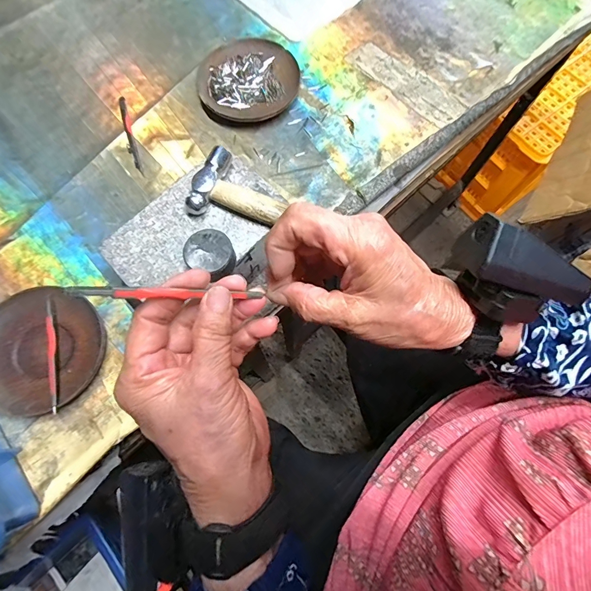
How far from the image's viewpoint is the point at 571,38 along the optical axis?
0.443 meters

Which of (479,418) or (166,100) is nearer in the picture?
(479,418)

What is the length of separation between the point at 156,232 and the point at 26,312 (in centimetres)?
15.2

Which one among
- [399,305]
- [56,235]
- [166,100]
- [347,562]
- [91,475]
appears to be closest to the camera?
[399,305]

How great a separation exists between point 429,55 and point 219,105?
0.863 feet

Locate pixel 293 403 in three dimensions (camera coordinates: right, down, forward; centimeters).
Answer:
(-0.4, 25.0, 84.4)

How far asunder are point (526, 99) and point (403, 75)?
0.359 metres

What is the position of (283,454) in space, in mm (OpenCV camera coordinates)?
(-13, 170, 390)

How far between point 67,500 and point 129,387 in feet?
0.687

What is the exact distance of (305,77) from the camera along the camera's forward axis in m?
0.435

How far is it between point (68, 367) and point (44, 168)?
224 mm

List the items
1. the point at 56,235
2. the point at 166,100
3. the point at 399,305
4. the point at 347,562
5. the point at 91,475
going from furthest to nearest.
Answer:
the point at 166,100, the point at 56,235, the point at 91,475, the point at 347,562, the point at 399,305

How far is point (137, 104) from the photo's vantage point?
1.366 feet

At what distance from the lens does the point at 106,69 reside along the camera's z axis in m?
0.433

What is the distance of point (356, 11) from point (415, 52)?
0.313ft

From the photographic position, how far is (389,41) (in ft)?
1.480

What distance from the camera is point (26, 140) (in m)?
0.409

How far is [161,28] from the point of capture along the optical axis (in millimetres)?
457

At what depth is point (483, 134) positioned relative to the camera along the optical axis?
824 mm

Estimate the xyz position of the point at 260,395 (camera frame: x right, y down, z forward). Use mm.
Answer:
(-80, 230, 839)

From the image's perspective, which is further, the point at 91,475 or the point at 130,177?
the point at 130,177

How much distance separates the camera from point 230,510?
0.182 meters
